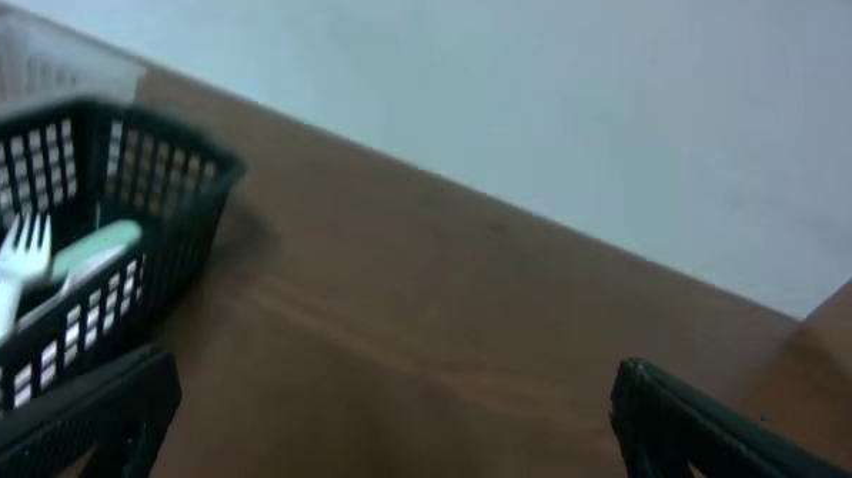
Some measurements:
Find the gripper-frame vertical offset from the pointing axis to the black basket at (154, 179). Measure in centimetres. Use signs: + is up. -4.1
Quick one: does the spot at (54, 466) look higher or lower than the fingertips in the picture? Lower
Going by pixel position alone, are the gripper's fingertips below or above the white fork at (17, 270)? Below
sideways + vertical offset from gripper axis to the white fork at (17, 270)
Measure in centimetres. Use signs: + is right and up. -21.6, -6.5
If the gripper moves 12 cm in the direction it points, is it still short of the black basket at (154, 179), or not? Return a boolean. True
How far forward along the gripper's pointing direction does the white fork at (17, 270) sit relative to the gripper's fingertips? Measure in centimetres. 15.4
